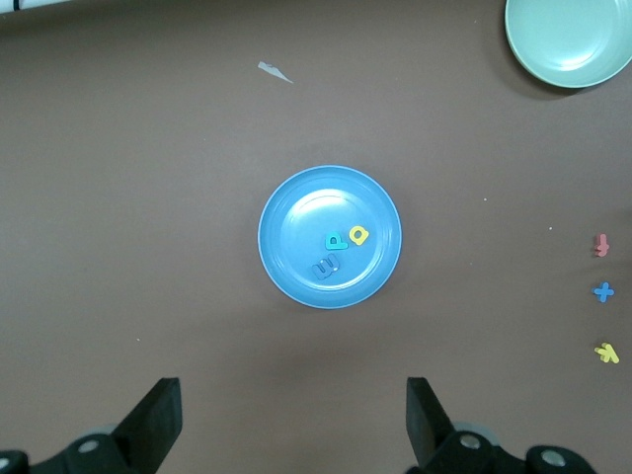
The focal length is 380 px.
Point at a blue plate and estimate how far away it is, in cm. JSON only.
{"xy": [286, 257], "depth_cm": 54.0}
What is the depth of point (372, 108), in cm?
54.2
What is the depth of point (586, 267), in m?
0.563
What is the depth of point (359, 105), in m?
0.541
